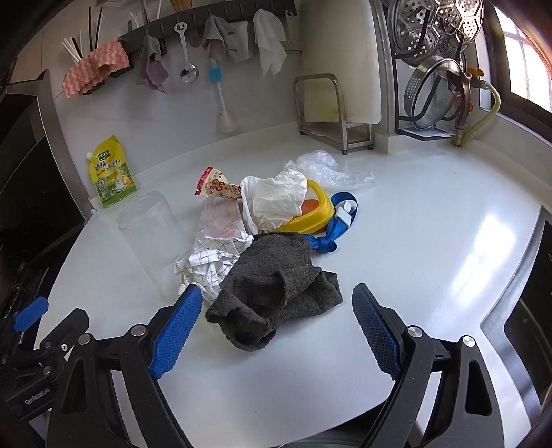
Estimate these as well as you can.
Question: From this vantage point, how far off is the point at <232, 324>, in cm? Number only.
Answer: 11.6

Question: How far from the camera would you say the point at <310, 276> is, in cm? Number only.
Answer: 13.2

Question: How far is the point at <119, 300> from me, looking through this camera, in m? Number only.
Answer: 0.197

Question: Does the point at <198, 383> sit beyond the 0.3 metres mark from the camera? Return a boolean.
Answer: false

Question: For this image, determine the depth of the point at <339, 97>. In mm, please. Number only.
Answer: 317

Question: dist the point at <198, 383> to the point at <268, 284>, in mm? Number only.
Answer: 99

